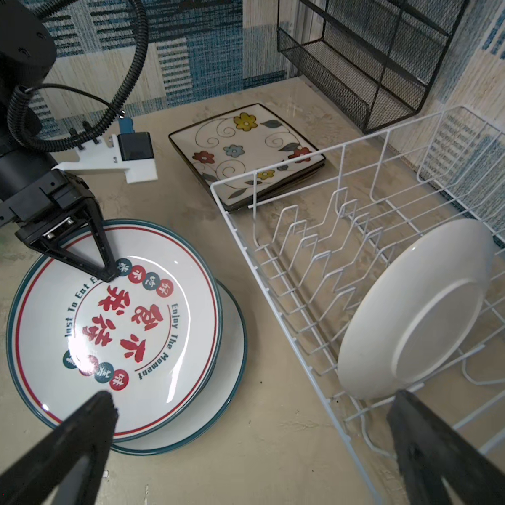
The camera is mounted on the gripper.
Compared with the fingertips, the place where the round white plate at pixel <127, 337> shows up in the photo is higher.
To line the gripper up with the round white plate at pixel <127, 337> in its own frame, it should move 127 mm to the left and 120 mm down.
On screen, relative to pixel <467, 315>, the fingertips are lower.
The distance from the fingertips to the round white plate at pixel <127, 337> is 239 mm.
